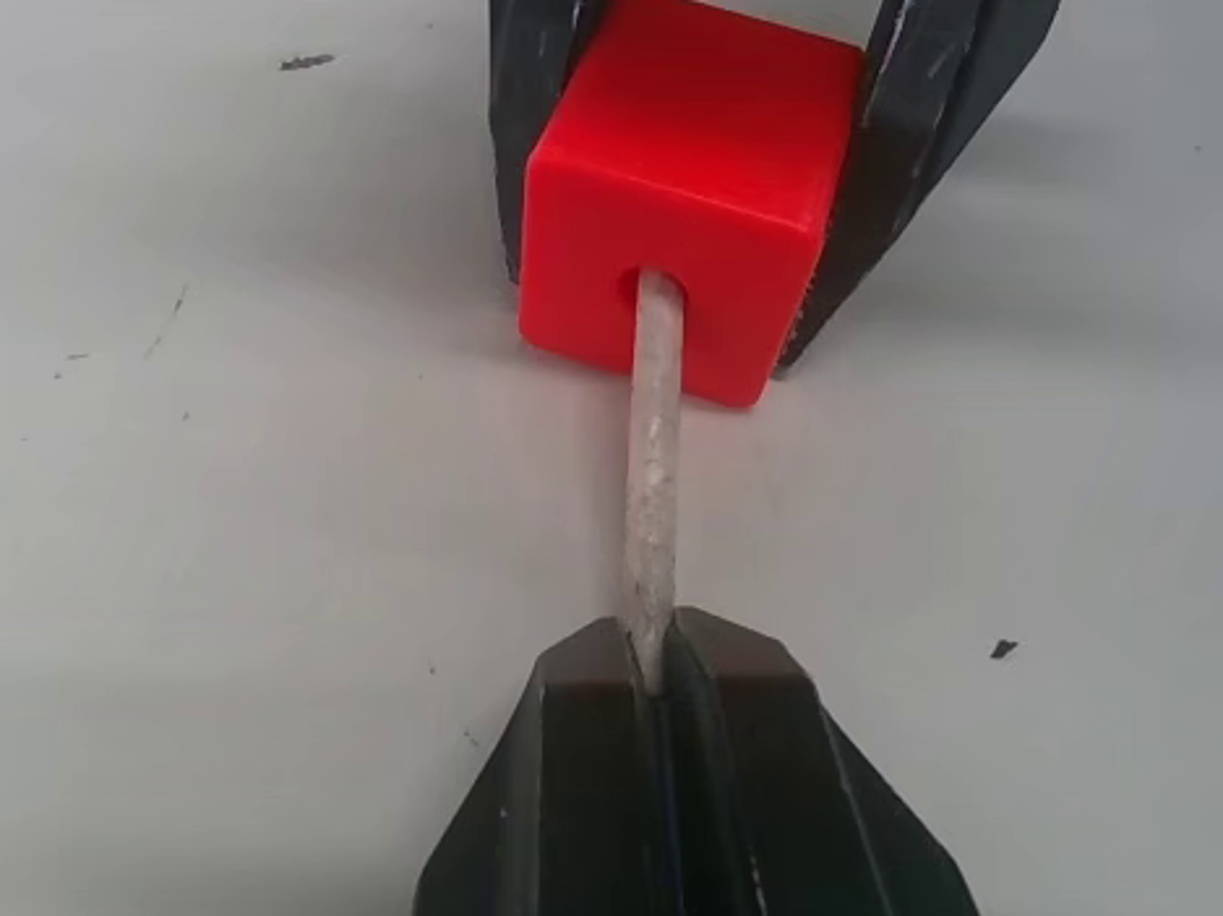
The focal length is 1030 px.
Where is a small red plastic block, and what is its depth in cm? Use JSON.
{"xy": [689, 155], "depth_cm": 9.8}
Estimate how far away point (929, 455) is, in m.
0.115
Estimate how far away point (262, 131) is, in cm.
14.0
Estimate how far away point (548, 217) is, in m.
0.102
